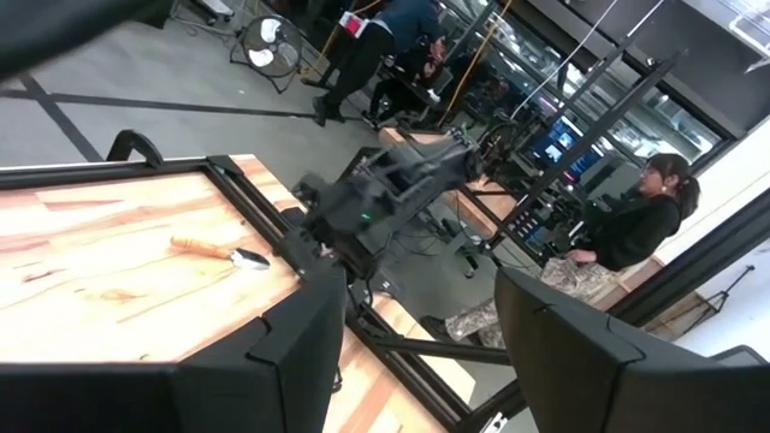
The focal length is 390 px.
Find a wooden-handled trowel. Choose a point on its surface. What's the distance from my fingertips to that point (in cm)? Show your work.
Where the fingertips would meet: at (423, 288), depth ≈ 11.0 cm
Wooden-handled trowel: at (249, 260), depth ≈ 74.5 cm
Ahead = object depth − fingertip depth = 74.5 − 11.0 = 63.5 cm
Right of the fingertips ≈ -27.4 cm
Down from the fingertips ≈ 5.8 cm
Total distance = √(ahead² + right² + down²) = √(63.5² + (-27.4)² + 5.8²) = 69.4 cm
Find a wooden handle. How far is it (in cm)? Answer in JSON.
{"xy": [188, 244], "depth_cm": 66.7}
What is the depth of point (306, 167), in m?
3.375
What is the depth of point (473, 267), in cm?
379.7
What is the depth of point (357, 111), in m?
5.164
